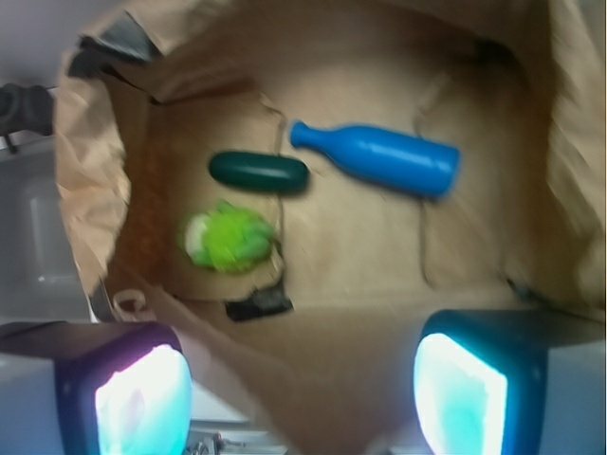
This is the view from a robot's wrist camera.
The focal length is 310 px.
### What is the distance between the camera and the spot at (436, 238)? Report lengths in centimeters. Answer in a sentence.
The spot at (436, 238) sits about 21.3 centimeters away.

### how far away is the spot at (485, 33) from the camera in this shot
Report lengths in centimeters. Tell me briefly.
About 15.6 centimeters from the camera.

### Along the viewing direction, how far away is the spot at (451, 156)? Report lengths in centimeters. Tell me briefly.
Looks like 18.3 centimeters.

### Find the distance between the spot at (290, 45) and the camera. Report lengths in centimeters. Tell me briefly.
Somewhere near 21.3 centimeters.

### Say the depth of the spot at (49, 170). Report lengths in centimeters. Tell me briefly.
Around 31.7 centimeters.

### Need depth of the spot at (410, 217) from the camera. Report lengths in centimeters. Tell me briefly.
21.9 centimeters.

